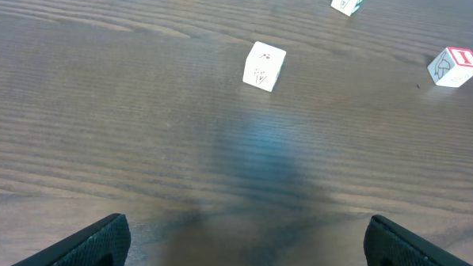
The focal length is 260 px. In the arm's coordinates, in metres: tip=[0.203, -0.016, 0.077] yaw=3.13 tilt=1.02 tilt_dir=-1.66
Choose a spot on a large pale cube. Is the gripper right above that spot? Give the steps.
Large pale cube: at (344, 5)
Where the gripper would land: (225, 259)
Offset right in the image ~ 0.139 m
Offset up in the image ~ 0.303 m
Image right, in the arm's axes = (cos(yaw), sin(yaw)) = (cos(3.13), sin(3.13)) = (-1.000, 0.012)
Image up, in the arm's axes = (-sin(yaw), cos(yaw)) = (-0.012, -1.000)
Move = offset right * image right + offset up * image up = 0.139 * (-1.000, 0.012) + 0.303 * (-0.012, -1.000) = (-0.143, -0.301) m
Target = tip + move = (0.203, -0.016) + (-0.143, -0.301) = (0.060, -0.317) m
Distance to move = sqrt((-0.143)**2 + (-0.301)**2) = 0.333 m
Lined up (within 0.02 m)? 0.333 >= 0.02, so no
